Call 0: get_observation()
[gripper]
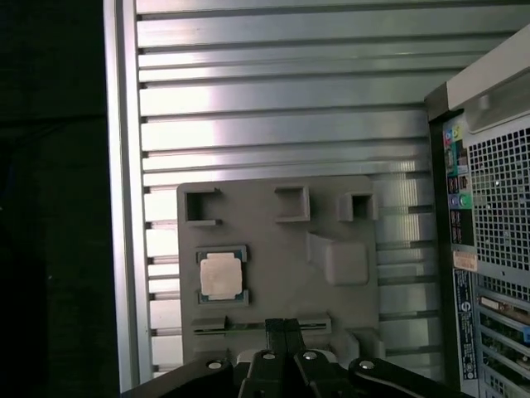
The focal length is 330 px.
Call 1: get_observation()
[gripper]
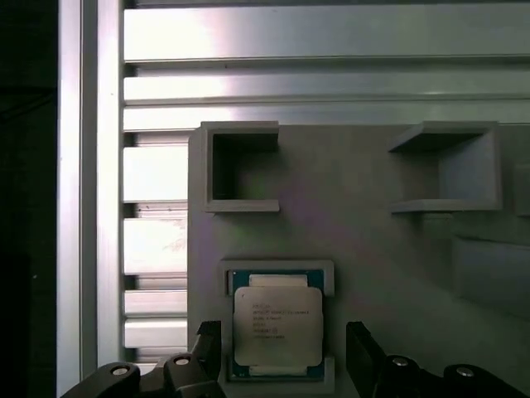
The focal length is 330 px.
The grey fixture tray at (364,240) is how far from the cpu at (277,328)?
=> 64 millimeters
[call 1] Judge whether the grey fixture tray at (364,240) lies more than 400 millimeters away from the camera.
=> no
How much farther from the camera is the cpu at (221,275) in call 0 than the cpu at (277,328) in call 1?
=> 188 millimeters
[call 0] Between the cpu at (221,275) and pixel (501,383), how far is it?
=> 296 millimeters
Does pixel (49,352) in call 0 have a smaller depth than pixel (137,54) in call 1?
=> no
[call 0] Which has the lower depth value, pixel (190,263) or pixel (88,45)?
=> pixel (190,263)
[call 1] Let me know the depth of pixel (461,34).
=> 186 millimeters
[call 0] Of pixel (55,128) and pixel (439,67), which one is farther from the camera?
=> pixel (55,128)
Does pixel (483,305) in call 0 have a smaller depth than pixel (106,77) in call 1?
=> no
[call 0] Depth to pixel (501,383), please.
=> 318 millimeters
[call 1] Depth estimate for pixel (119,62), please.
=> 187 millimeters
